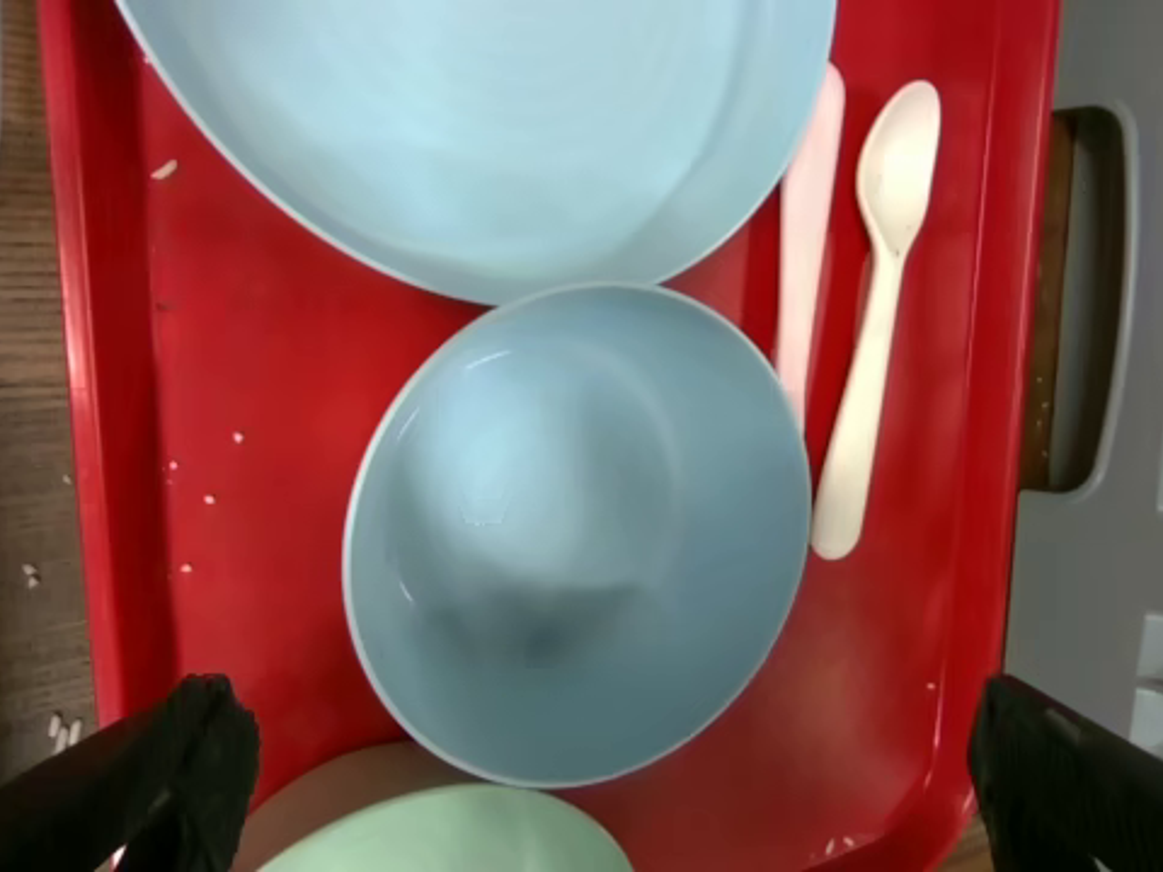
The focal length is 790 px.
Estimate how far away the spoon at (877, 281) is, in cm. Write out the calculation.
Real size ≈ 15.7 cm
Edges: (833, 557), (909, 83)
Size in pixels = √((909 − 833)² + (557 − 83)²) = 480 px
Depth = focal length × real size / size in pixels = 790 × 15.7 / 480 = 25.8 cm
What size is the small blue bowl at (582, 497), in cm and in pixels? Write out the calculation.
Real size ≈ 11.7 cm
Edges: (576, 289), (576, 783)
Size in pixels = 783 − 289 = 494 px
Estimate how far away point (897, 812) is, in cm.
31.7
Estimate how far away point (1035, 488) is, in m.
0.330
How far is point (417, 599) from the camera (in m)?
0.188
